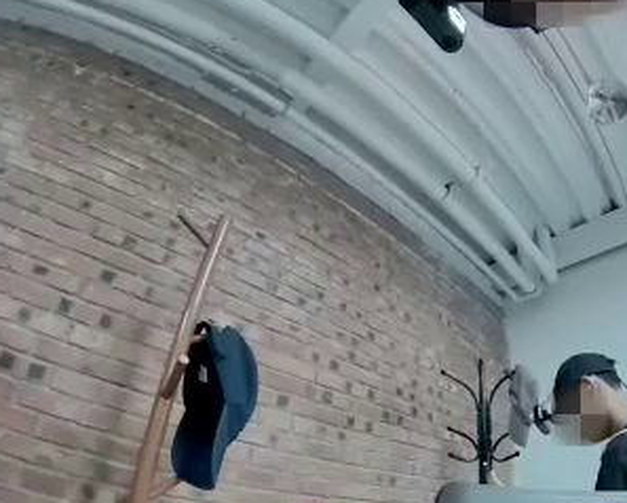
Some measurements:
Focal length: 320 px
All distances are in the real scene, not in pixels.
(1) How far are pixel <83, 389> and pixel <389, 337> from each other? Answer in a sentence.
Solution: The distance from pixel <83, 389> to pixel <389, 337> is 1118 mm.
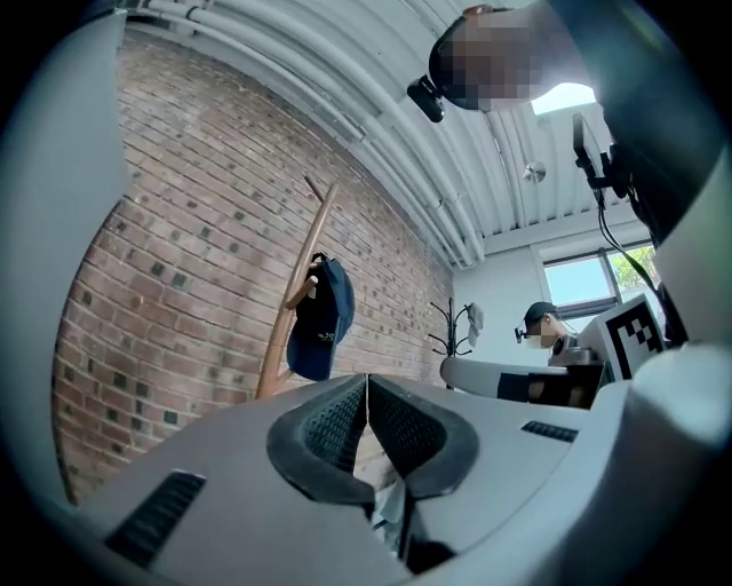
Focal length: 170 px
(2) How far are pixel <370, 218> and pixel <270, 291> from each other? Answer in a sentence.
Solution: The distance from pixel <370, 218> to pixel <270, 291> is 800 mm.
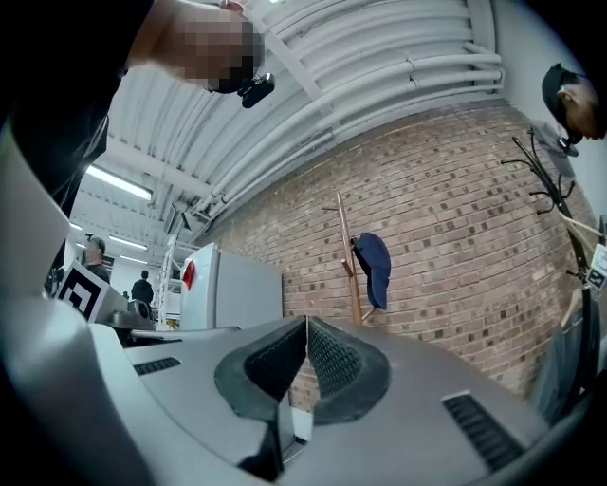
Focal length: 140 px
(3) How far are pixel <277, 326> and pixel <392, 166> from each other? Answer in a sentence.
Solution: The distance from pixel <277, 326> to pixel <392, 166> is 1159 mm.
